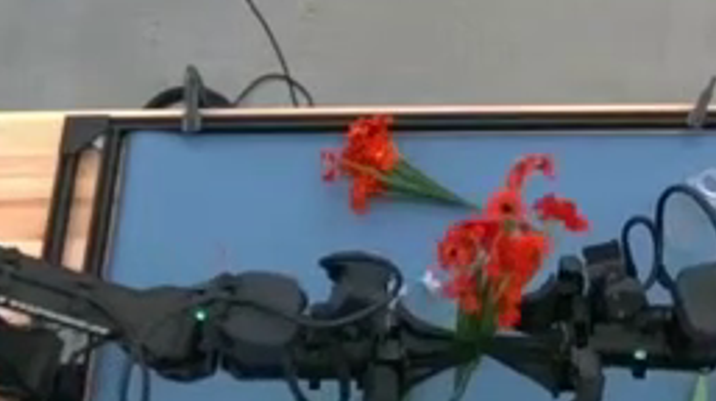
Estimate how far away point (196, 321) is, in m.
0.744
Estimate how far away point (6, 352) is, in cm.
86.3
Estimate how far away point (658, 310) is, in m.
0.754
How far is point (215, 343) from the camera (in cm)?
71.9
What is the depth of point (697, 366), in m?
0.755
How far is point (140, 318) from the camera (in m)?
0.725
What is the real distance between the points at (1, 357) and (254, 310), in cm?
33.7
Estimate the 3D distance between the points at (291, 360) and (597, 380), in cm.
25.3
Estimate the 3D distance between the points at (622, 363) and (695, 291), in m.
0.108
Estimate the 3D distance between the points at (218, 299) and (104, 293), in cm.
10.9
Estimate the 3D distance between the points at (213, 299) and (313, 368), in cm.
11.6
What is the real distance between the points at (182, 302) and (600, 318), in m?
0.349
